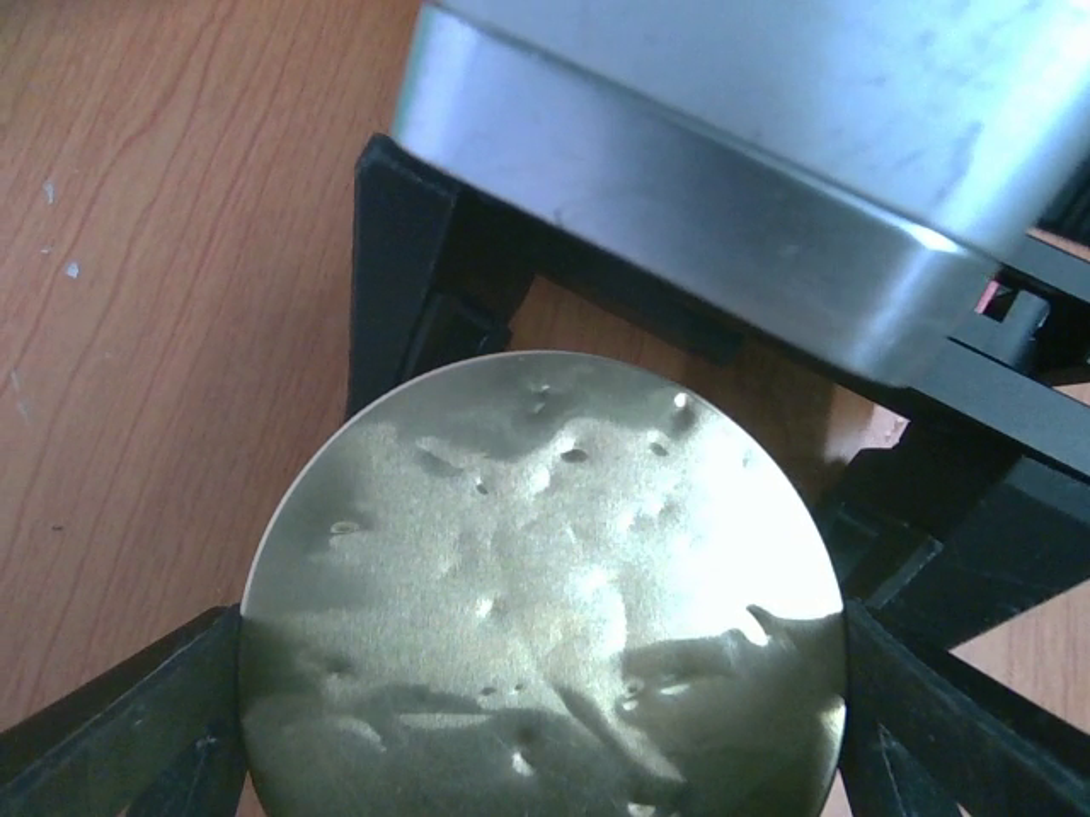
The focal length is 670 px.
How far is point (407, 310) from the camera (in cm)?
10.8
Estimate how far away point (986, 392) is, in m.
0.091
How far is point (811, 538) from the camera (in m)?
0.089
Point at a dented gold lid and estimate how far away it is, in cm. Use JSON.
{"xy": [545, 596], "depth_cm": 8.8}
